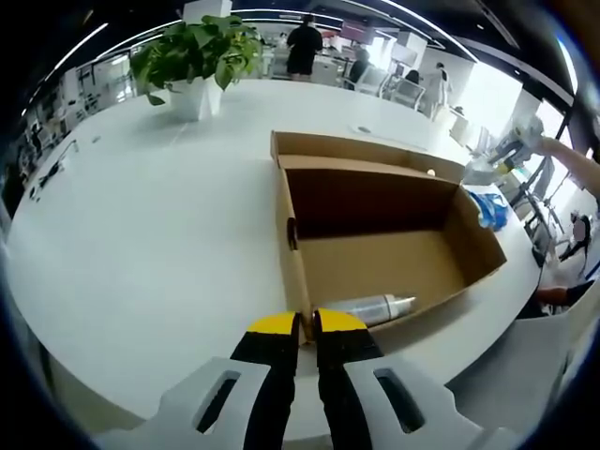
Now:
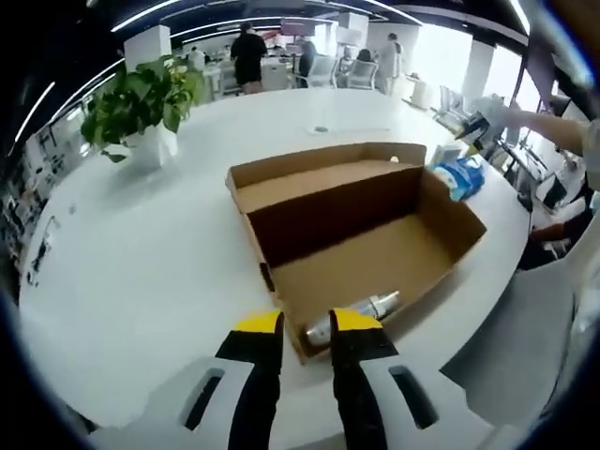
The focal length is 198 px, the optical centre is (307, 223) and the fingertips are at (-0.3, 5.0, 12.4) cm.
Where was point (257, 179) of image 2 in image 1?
[297, 152]
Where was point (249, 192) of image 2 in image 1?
[288, 157]
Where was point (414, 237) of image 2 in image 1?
[434, 251]
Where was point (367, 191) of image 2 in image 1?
[403, 191]
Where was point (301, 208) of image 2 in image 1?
[340, 183]
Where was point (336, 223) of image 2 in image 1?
[366, 213]
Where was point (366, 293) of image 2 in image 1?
[383, 289]
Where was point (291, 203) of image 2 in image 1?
[330, 174]
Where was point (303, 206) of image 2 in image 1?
[342, 181]
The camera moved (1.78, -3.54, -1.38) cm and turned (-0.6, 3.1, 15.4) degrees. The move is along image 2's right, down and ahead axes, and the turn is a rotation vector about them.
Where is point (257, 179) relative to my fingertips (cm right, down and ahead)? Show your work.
Match in image 1: (297, 152)
Lens distortion: small
With the camera's turn undone = (297, 152) rotated by (0.6, -3.1, -15.4) degrees = (267, 156)
Parallax in y = 156 - 179 = -23 px
Pixels from centre = 156 - 223 = -67 px
Depth = (focal length * move down - pixels from centre * move ahead) / parallax = (198 * (-3.54) - (-67) * (-1.38)) / (-23) = (-700.92 - 92.46) / (-23) = -793.38 / (-23) = 34.5 cm
Right of the camera ≈ -9.0 cm
Down from the camera ≈ -7.9 cm
Offset = (right, down, depth) - fingertips = (-9.0, -7.9, 34.5) - (-0.3, 5.0, 12.4) = (-8.7, -12.9, 22.1) cm
Between the fingers? no
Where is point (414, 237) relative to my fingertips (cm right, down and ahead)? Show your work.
Match in image 1: (434, 251)
Lens distortion: too large to triangulate
Depth by eye ≈ 29.3 cm
Right of the camera ≈ 17.8 cm
Down from the camera ≈ 2.4 cm
Offset = (right, down, depth) - fingertips = (17.8, 2.4, 29.3) - (-0.3, 5.0, 12.4) = (18.1, -2.6, 16.9) cm
Between the fingers? no
